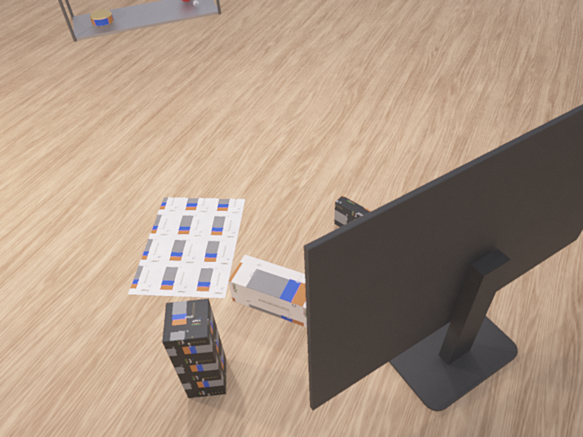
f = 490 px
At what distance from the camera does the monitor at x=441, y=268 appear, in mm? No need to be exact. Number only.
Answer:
660
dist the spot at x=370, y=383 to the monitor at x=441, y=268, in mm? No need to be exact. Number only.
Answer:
326
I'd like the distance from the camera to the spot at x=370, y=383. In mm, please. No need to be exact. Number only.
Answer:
882
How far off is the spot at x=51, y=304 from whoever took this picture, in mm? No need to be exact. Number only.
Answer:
1031
